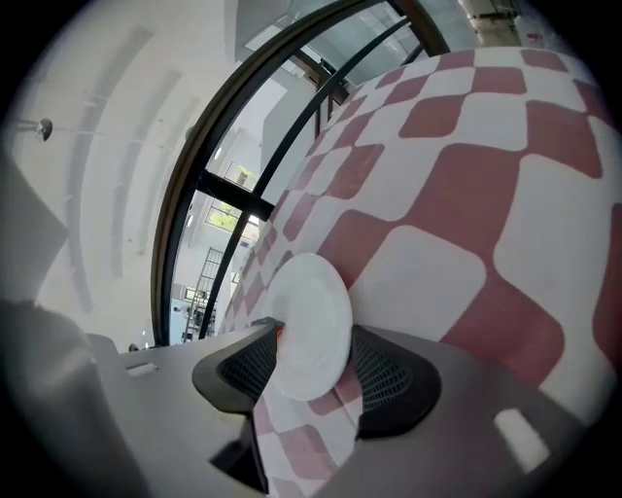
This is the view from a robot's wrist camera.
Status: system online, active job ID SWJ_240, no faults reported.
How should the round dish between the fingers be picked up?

Grip it gently by the rim and keep it steady so that it doesn't slip or chip.

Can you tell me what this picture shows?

A wide-angle view past two dark gripper fingers shows a white plate over a checkered surface, with dark-framed windows and a pale wall beyond.

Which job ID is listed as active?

SWJ_240

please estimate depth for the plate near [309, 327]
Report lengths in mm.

116 mm

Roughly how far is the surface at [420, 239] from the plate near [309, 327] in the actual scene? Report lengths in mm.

110 mm

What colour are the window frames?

The window frames are dark, close to black.

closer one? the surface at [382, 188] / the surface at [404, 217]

the surface at [404, 217]

